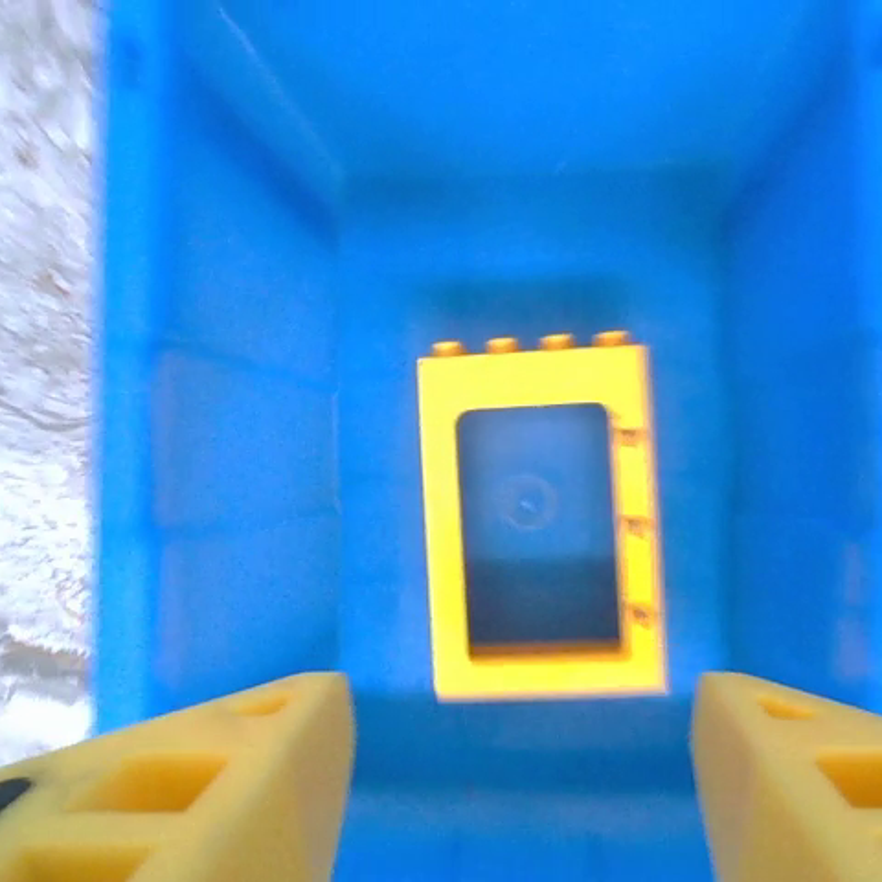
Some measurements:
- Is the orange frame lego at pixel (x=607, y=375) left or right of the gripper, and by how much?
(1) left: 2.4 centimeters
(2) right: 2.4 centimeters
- 2
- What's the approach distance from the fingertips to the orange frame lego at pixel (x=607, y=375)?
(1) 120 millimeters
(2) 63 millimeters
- 1
